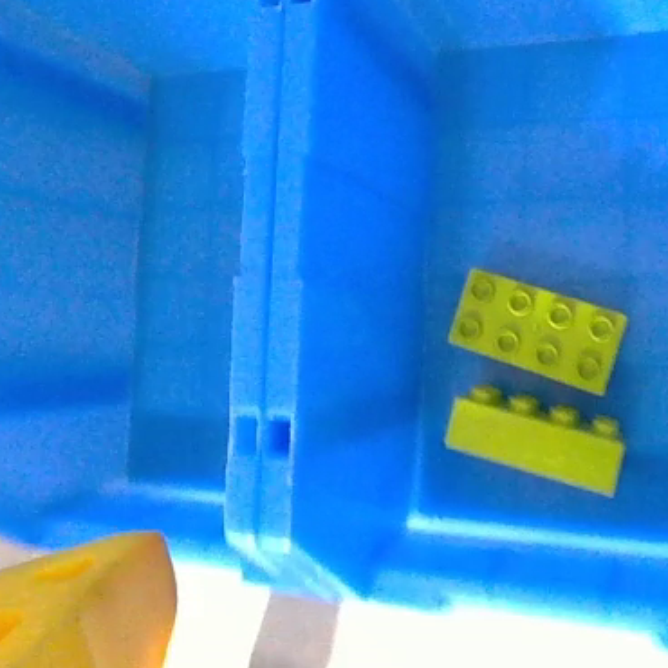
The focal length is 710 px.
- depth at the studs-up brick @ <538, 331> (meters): 0.279
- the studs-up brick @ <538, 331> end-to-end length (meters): 0.064
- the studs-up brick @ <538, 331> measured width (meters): 0.032
